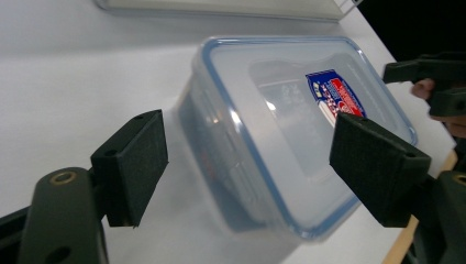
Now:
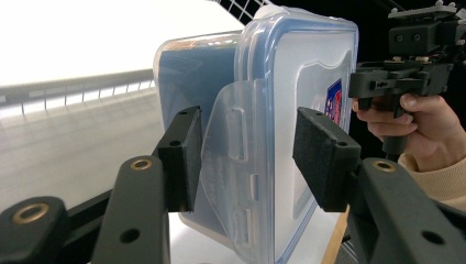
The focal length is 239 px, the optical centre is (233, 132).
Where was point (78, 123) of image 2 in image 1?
out of view
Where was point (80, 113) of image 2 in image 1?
out of view
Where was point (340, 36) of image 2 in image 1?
moved
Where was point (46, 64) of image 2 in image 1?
out of view
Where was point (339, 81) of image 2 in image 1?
moved
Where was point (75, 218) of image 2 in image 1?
on the gripper
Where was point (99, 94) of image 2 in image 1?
out of view
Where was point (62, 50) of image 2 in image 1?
out of view
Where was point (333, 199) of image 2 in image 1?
on the gripper
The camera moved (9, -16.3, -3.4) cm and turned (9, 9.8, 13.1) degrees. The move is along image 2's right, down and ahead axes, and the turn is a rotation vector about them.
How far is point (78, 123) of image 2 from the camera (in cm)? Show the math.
In image 1: out of view, so can't triangulate
Depth ≈ 35.0 cm
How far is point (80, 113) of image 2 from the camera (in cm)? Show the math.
In image 1: out of view, so can't triangulate
Depth ≈ 36.3 cm
